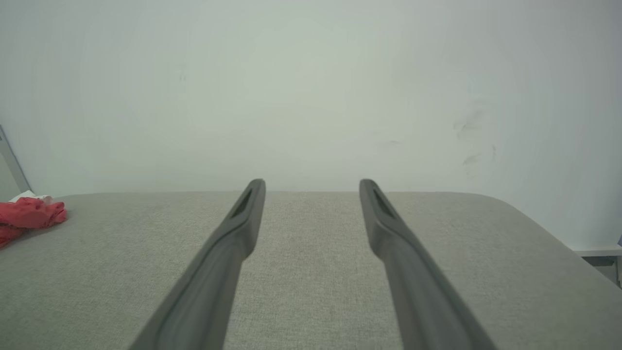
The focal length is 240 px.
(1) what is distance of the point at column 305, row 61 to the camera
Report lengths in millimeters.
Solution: The depth is 575 mm.
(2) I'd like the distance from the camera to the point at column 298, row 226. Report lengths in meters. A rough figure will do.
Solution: 0.38 m.
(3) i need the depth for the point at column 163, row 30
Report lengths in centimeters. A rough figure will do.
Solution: 58 cm.
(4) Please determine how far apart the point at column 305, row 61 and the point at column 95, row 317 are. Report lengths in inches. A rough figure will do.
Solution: It's about 23 in.
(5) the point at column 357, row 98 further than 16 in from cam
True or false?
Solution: true
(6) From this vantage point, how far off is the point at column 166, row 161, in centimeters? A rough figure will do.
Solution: Approximately 71 cm.
